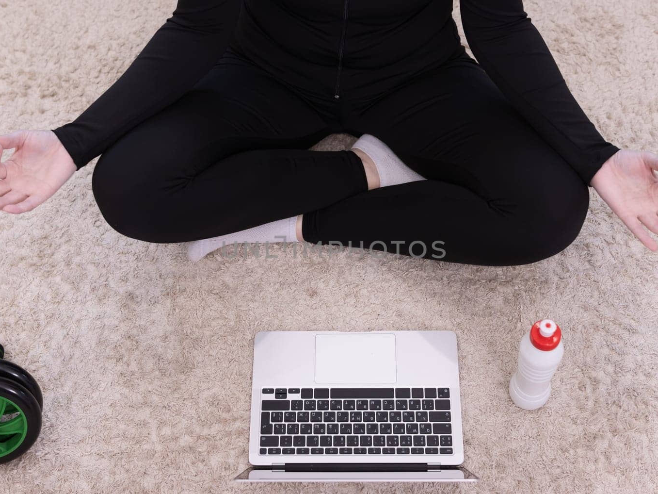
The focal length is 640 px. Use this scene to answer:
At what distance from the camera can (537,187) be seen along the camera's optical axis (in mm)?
1007

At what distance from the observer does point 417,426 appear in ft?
3.37

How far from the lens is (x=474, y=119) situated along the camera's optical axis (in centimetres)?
105

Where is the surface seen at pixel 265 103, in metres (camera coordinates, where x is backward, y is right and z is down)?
(-1.09, -0.11, -0.24)

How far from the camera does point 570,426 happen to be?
1.06m

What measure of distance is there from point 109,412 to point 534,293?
77 cm

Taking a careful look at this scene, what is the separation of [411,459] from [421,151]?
1.64ft

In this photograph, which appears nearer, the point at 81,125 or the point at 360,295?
the point at 81,125

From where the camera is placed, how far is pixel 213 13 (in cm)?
100

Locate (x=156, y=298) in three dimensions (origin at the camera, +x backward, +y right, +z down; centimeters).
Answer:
(-118, -32, 9)

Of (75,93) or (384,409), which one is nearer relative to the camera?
(384,409)

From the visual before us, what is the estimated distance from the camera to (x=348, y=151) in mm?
1155

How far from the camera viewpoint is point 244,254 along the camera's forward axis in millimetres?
1210

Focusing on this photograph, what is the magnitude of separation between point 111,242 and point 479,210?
68cm

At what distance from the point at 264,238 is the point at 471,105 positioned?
0.43 meters

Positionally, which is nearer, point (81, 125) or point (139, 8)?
point (81, 125)

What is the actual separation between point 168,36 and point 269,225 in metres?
0.36

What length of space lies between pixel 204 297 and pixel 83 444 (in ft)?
1.04

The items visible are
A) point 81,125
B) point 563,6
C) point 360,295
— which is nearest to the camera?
point 81,125

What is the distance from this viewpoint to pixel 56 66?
4.57 ft

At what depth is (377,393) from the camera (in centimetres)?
105

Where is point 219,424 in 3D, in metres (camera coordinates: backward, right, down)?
(-1.08, -0.18, 0.30)

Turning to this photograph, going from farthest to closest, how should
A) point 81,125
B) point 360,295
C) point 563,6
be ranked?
point 563,6
point 360,295
point 81,125
